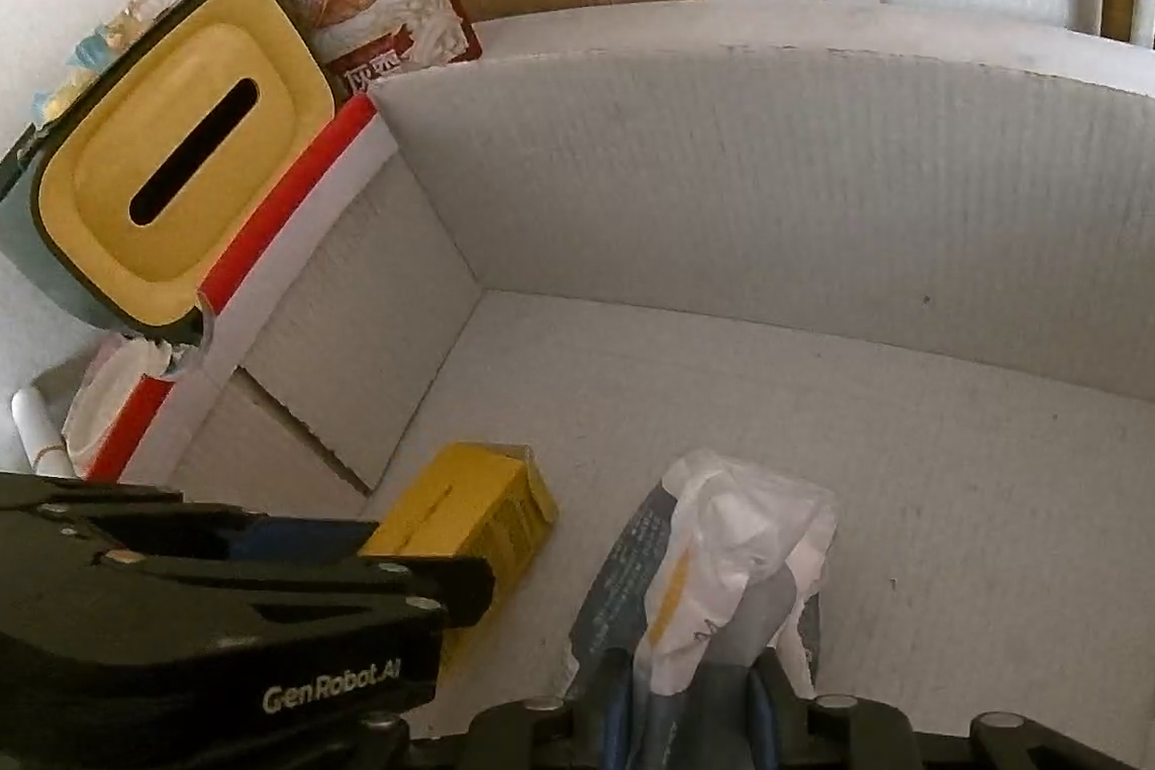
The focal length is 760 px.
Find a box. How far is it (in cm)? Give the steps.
Pixel: (479, 500)
Opposite edges: (406, 491), (516, 583)
Size in the image = sqrt((516 - 406)**2 + (583 - 491)**2) = 143 px
Actual size ~ 4.3 cm
Depth = focal length * actual size / size in the image = 760 * 4.3 / 143 = 22.9 cm
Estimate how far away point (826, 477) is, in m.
0.228
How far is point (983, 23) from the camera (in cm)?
32.2
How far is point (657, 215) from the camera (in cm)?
22.9
